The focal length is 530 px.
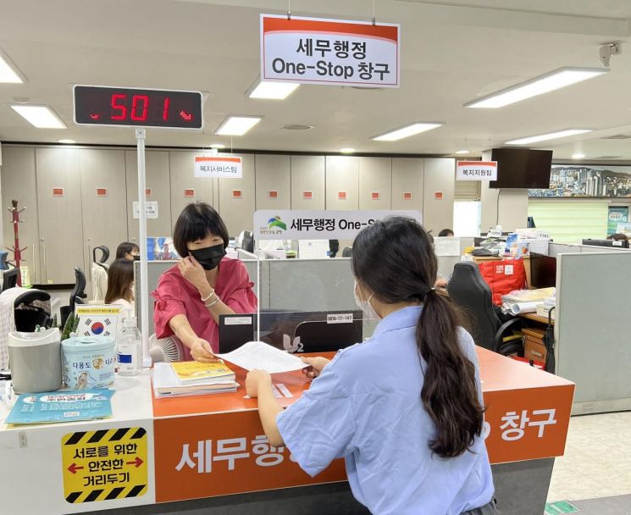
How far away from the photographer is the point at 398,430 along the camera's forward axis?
1.08 meters

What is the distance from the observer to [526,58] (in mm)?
3973

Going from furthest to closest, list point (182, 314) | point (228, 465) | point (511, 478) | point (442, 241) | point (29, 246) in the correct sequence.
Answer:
point (29, 246) → point (442, 241) → point (182, 314) → point (511, 478) → point (228, 465)

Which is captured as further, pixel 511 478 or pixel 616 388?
pixel 616 388

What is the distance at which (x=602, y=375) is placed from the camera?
3.96 metres

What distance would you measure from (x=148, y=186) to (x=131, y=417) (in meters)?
8.90

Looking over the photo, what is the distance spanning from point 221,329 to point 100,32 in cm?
249

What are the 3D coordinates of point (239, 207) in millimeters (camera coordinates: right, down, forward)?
(-1473, -957, 10180)

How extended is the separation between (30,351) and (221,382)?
53 cm

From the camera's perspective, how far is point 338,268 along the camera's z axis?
465 cm

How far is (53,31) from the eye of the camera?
3320 mm

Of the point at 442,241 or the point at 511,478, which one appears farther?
the point at 442,241

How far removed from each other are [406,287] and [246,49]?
309 cm

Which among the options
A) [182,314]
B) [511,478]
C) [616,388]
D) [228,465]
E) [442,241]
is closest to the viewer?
[228,465]

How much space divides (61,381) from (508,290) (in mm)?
4362

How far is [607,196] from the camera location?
1321 centimetres

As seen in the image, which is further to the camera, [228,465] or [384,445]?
[228,465]

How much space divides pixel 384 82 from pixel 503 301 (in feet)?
8.81

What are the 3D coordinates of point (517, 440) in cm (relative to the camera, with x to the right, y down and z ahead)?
(62, 56, 162)

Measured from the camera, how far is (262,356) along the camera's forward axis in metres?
1.71

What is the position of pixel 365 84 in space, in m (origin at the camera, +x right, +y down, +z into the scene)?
(0.25, -0.86, 2.61)

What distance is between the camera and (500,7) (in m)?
3.29

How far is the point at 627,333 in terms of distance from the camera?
3.98 metres
